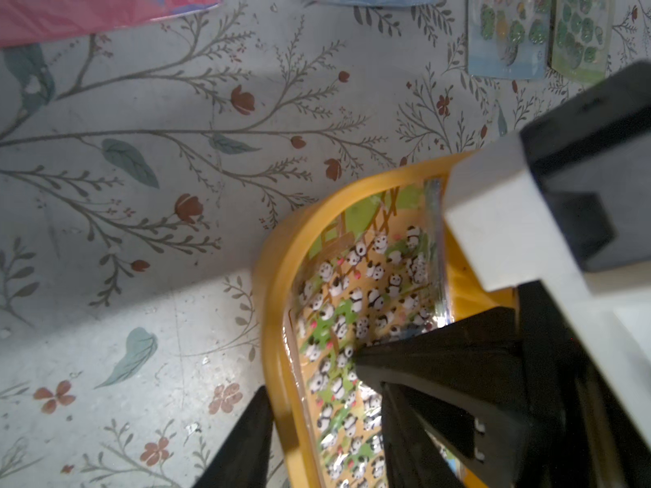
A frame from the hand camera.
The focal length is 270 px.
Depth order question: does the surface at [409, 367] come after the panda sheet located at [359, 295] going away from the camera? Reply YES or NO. NO.
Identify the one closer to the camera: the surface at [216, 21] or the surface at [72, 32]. surface at [72, 32]
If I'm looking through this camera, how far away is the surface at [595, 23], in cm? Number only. 25.9
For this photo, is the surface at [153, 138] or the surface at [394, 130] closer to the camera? surface at [153, 138]
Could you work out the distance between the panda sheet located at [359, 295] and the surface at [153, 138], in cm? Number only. 11.4
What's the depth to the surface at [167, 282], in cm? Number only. 12.3
